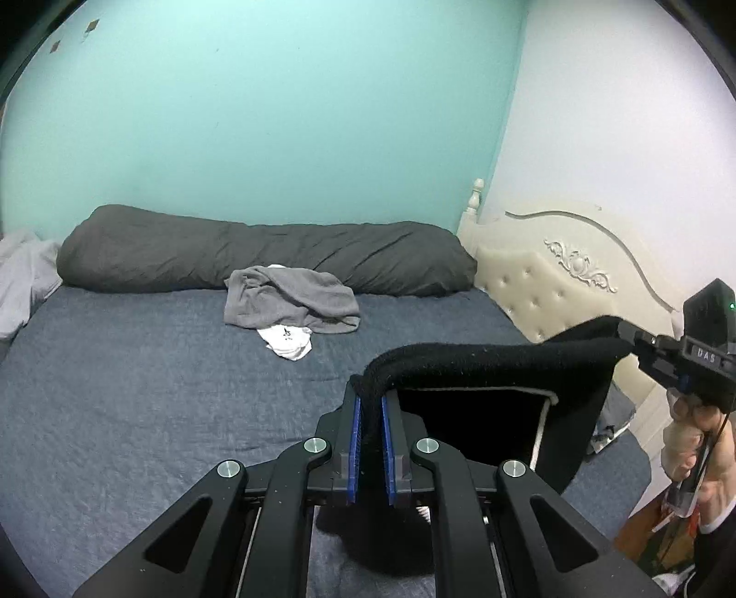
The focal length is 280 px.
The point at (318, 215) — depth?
about 118.0 cm

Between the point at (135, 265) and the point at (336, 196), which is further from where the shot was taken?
the point at (336, 196)

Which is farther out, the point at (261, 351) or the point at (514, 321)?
the point at (514, 321)

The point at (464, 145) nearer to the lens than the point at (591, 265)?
no

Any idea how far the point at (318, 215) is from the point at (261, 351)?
about 70.8 cm

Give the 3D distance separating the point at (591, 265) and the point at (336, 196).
about 109.8 cm

